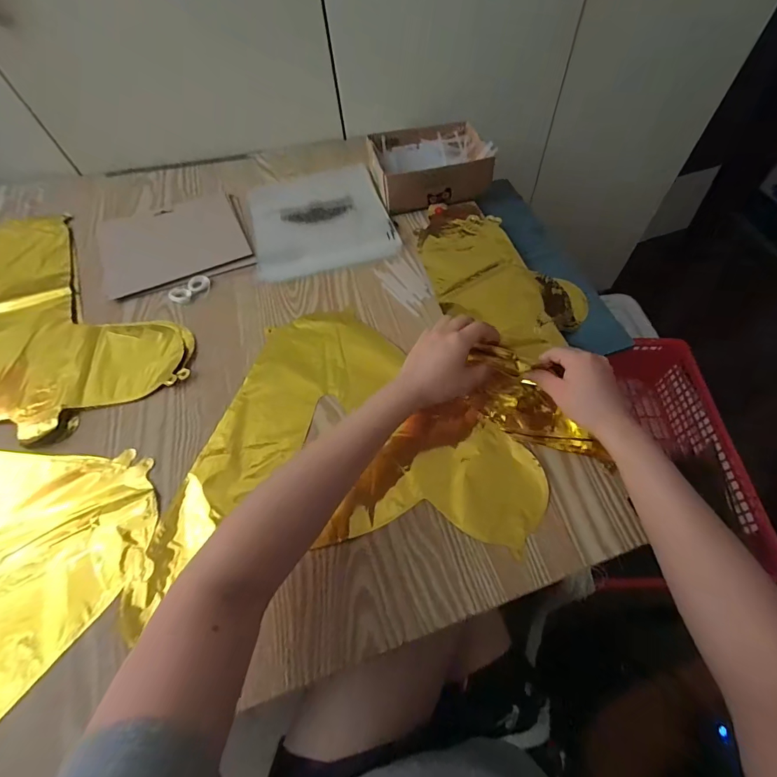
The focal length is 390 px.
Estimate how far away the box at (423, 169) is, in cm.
66.0
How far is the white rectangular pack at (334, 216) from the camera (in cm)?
63.0
